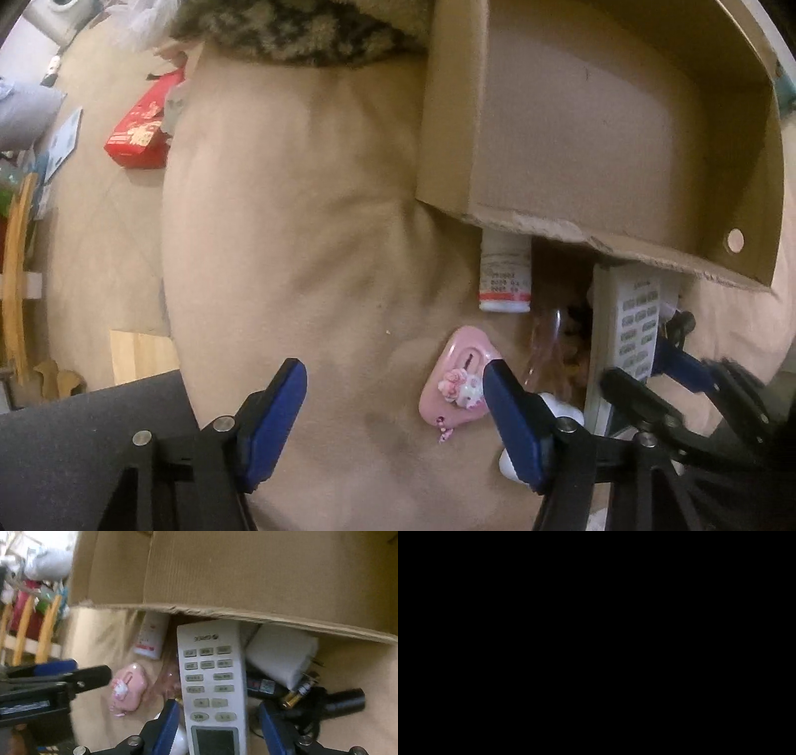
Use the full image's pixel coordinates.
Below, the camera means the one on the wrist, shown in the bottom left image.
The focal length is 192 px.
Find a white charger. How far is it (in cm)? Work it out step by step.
Position in the image: (280, 655)
Edges: (254, 633), (309, 667)
Size in the image = sqrt((309 - 254)**2 + (667 - 633)**2) = 65 px
Physical size ~ 4.6 cm
Distance from the camera = focal length * physical size / size in the image = 192 * 4.6 / 65 = 13.6 cm
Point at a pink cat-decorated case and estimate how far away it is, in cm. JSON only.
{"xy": [130, 686], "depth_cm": 17.9}
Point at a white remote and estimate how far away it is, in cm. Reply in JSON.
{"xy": [215, 689], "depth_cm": 12.9}
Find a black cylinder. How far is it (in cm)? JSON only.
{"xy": [345, 701], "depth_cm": 11.6}
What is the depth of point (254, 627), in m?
0.138
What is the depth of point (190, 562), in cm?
18.3
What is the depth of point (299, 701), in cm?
12.6
